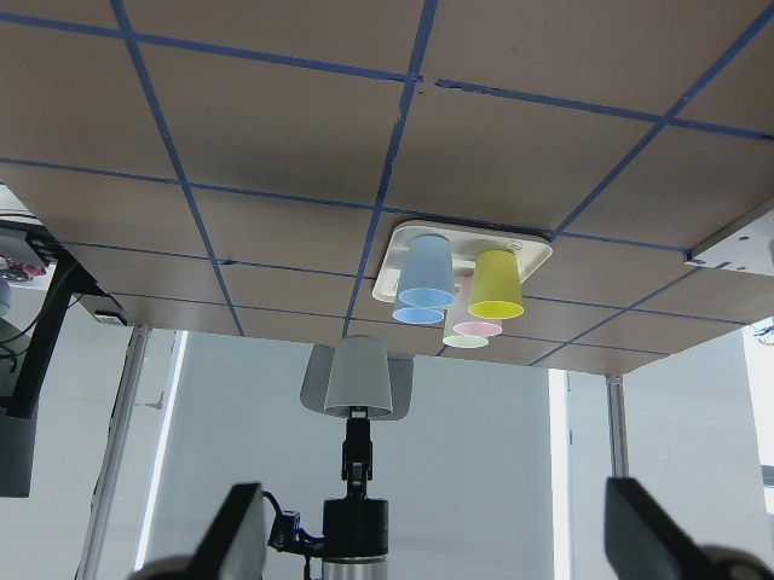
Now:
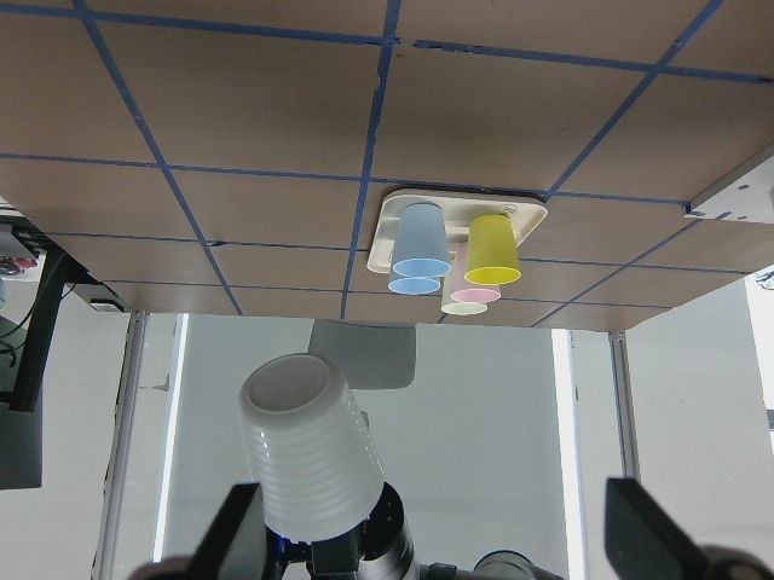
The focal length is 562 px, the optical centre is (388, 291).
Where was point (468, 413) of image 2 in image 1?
[461, 450]
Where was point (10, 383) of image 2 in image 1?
[9, 388]
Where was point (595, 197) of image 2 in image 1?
[600, 239]
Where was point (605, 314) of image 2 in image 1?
[603, 357]
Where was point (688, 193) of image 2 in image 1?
[690, 241]
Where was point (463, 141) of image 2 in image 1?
[476, 178]
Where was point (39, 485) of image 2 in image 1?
[26, 494]
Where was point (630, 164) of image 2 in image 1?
[635, 210]
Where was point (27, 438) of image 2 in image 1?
[20, 445]
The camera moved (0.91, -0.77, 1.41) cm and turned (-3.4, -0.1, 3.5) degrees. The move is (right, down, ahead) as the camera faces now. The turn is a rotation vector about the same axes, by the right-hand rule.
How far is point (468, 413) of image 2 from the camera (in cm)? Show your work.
Match in image 1: (461, 450)
Lens distortion: small
Without the rotation = (461, 450) rotated by (3.4, 0.1, -3.5) degrees = (469, 410)
Shift in y = 410 - 413 = -3 px, too small to triangulate
Depth by eye ≈ 234.1 cm
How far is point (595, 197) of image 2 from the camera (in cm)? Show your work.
Match in image 1: (600, 239)
Lens distortion: small
Without the rotation = (600, 239) rotated by (3.4, 0.1, -3.5) degrees = (598, 192)
Shift in y = 192 - 197 = -5 px, too small to triangulate
Depth by eye ≈ 72.3 cm
